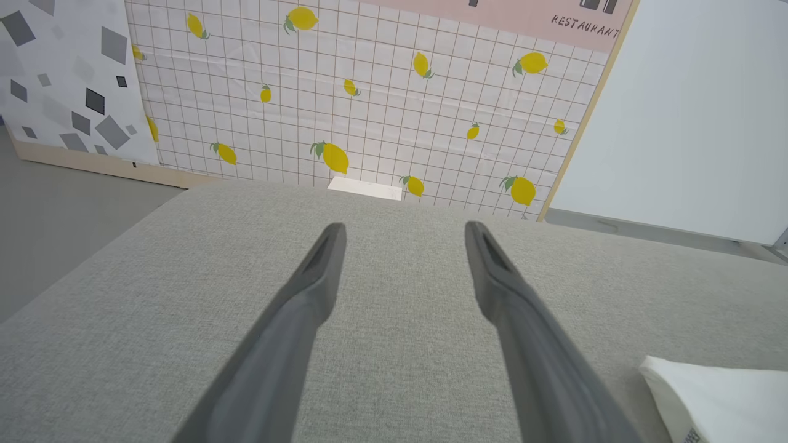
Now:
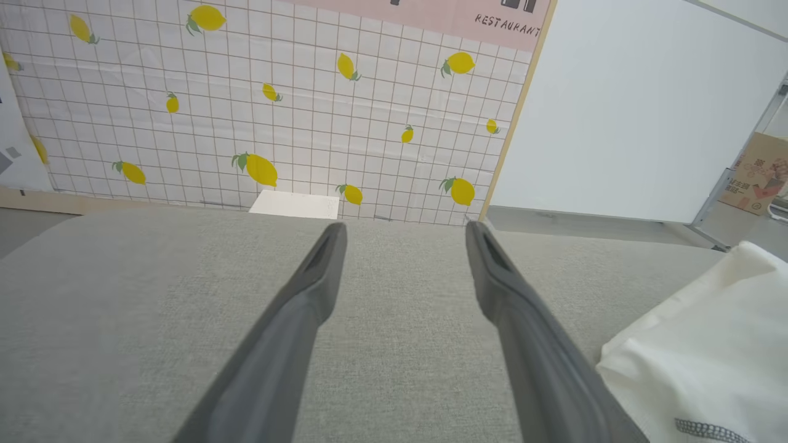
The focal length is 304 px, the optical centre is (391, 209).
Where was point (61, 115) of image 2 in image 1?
[173, 100]
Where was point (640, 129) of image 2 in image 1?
[722, 138]
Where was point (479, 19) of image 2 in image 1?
[555, 20]
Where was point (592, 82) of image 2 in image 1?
[671, 86]
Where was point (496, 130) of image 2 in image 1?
[564, 131]
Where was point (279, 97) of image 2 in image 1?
[358, 92]
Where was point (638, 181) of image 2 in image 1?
[715, 195]
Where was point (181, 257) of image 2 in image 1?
[297, 219]
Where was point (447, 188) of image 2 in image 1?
[507, 186]
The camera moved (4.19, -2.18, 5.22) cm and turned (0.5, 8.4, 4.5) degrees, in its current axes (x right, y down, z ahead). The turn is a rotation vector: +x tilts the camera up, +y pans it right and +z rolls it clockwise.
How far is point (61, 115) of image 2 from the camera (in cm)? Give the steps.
In image 1: (173, 100)
Lens distortion: too large to triangulate
Depth by eye ≈ 71.3 cm
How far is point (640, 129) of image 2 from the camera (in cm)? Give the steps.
In image 1: (722, 138)
Lens distortion: too large to triangulate
Depth by eye ≈ 108.1 cm
